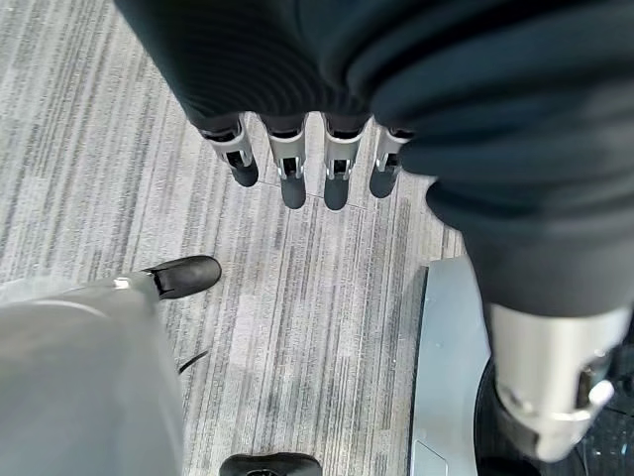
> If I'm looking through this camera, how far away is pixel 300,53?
about 2.4 inches
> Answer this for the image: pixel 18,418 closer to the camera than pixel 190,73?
no
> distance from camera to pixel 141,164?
about 21.1 inches
